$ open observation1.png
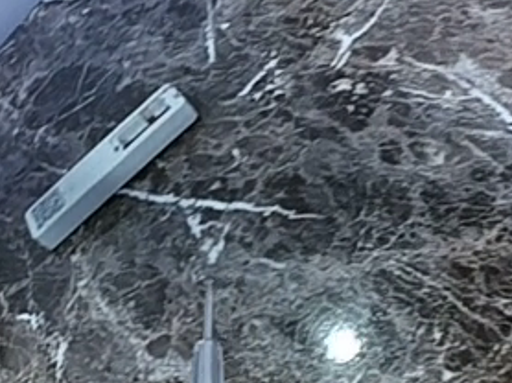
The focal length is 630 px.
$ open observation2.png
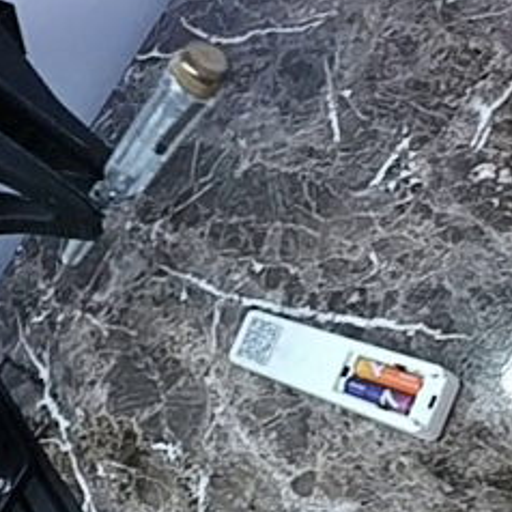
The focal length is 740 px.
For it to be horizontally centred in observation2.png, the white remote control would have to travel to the left.
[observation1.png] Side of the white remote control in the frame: left.
